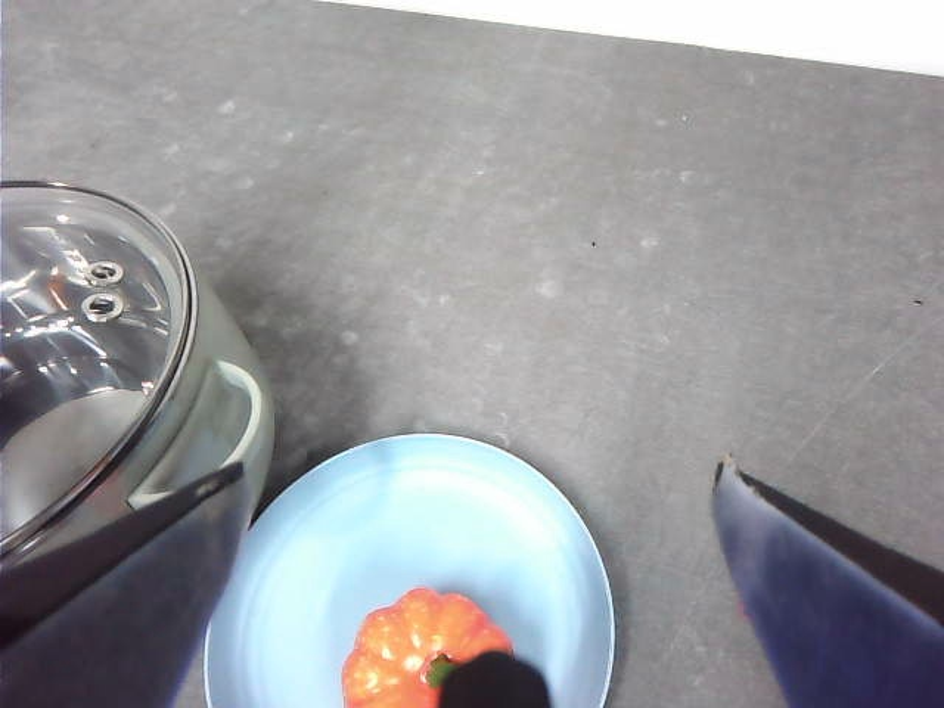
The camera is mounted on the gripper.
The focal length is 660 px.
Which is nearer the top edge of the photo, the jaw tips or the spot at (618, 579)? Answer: The jaw tips.
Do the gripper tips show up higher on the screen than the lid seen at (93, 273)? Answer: No.
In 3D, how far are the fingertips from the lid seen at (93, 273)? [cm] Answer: About 33.0 centimeters.
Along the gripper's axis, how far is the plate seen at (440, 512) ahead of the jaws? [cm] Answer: About 20.6 centimeters.
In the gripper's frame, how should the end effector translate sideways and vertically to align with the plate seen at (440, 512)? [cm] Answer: 2.4 centimeters to the left, 15.1 centimeters down.
